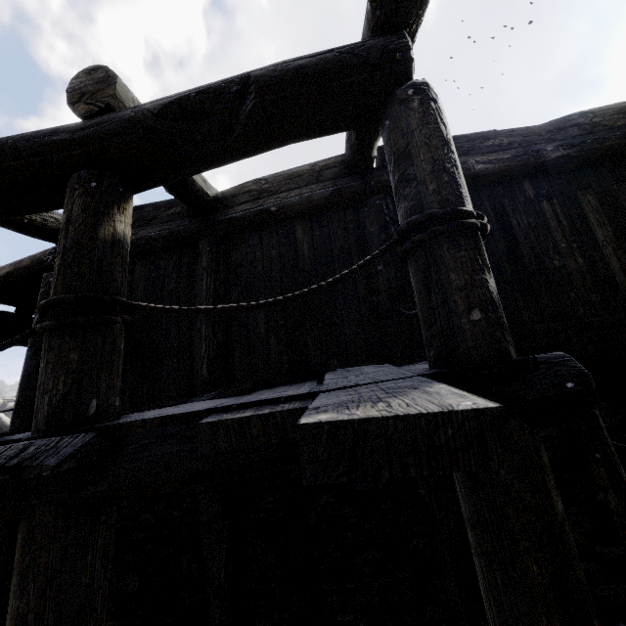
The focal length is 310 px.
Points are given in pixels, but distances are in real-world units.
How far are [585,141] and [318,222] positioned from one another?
3713 millimetres

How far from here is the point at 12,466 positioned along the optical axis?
1.30 m

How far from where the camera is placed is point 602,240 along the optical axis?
3.92 m

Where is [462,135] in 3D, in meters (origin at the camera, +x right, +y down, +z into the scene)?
(2.15, -2.56, 4.51)

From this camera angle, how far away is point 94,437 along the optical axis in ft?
4.93

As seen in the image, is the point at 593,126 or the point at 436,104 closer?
the point at 436,104

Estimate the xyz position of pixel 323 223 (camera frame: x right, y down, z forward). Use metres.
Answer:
(0.14, -1.23, 4.29)

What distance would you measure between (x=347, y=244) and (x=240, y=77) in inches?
93.5

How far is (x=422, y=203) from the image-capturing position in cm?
181

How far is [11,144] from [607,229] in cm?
608

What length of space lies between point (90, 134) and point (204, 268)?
2148mm

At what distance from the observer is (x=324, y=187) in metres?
4.32

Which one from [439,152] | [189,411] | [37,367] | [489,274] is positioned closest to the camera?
[189,411]

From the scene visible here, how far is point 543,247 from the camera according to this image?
3.96 metres

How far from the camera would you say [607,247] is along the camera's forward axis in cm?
388

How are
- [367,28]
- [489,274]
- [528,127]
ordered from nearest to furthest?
[489,274] → [367,28] → [528,127]

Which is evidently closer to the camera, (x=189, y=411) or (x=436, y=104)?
(x=189, y=411)

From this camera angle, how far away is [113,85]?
2.30m

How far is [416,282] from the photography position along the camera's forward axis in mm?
1844

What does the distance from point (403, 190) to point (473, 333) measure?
955mm

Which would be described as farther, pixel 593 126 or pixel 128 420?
pixel 593 126

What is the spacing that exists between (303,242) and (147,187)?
7.07 ft

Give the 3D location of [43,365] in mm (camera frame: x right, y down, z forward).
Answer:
(-1545, 300, 1795)
